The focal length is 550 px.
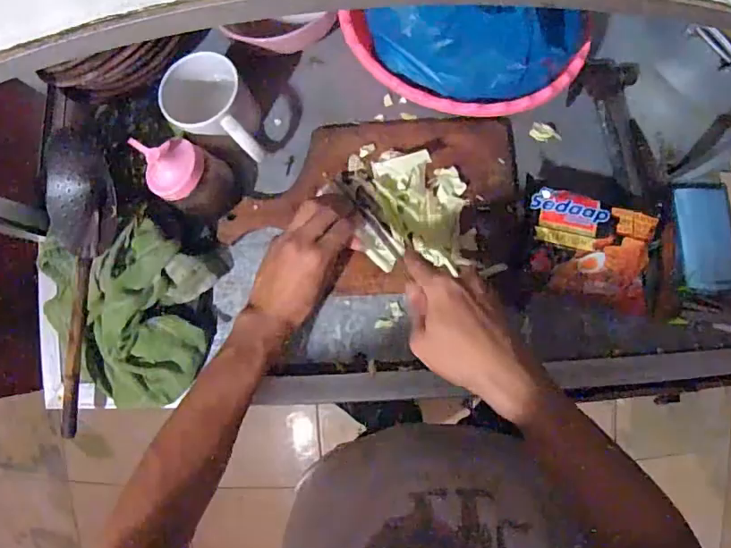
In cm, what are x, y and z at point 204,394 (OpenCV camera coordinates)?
(-13.4, 9.9, 43.9)

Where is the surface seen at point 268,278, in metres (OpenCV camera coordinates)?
(-0.084, 0.003, 0.478)

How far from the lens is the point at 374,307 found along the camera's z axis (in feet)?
1.775

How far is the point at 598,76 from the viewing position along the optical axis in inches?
22.03

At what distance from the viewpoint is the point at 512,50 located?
46.9 cm

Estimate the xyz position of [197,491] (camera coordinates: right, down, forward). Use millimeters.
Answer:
(-136, 174, 407)

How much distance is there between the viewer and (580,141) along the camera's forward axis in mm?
546

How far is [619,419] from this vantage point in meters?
1.361

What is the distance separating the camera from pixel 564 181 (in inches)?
21.20

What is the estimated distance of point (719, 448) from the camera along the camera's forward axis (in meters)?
1.328

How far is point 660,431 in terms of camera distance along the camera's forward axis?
1.366 meters

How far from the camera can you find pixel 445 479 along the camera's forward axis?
449mm

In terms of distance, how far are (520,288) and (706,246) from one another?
0.743ft
